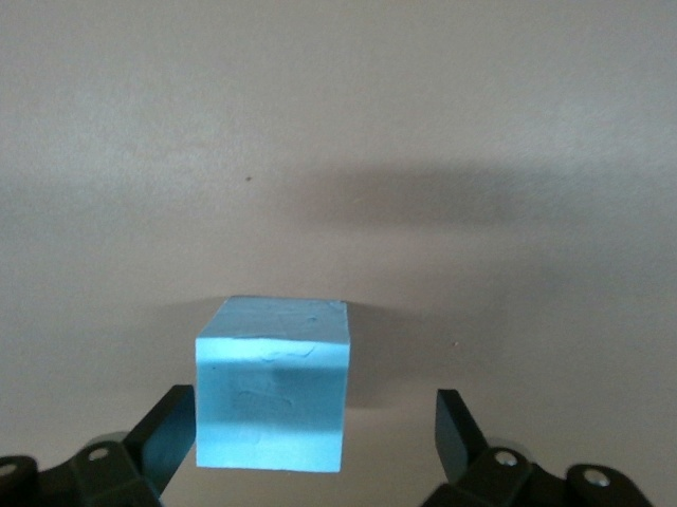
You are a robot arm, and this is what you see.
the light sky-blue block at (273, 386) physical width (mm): 60
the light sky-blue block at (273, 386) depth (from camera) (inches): 6.5
